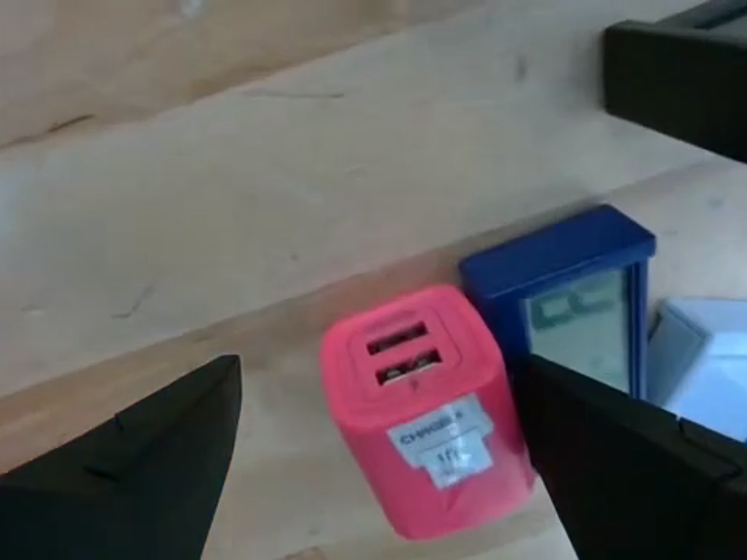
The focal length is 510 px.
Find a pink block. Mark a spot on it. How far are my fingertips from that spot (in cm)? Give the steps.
Where the fingertips would meet: pixel (382, 372), depth ≈ 11.0 cm
Pink block: pixel (425, 413), depth ≈ 8.3 cm
Forward = object depth - fingertip depth = 8.3 - 11.0 = -2.7 cm
Right of the fingertips ≈ 0.5 cm
Down from the fingertips ≈ 0.2 cm
Total distance = √(forward² + right² + down²) = √((-2.7)² + 0.5² + 0.2²) = 2.8 cm
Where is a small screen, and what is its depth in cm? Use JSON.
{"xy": [573, 304], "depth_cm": 10.0}
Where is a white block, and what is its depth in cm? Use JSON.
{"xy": [727, 358], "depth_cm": 11.3}
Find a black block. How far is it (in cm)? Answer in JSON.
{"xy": [721, 78], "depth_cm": 6.6}
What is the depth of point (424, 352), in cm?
9.1
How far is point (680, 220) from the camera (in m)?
0.105
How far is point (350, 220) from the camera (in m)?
0.093
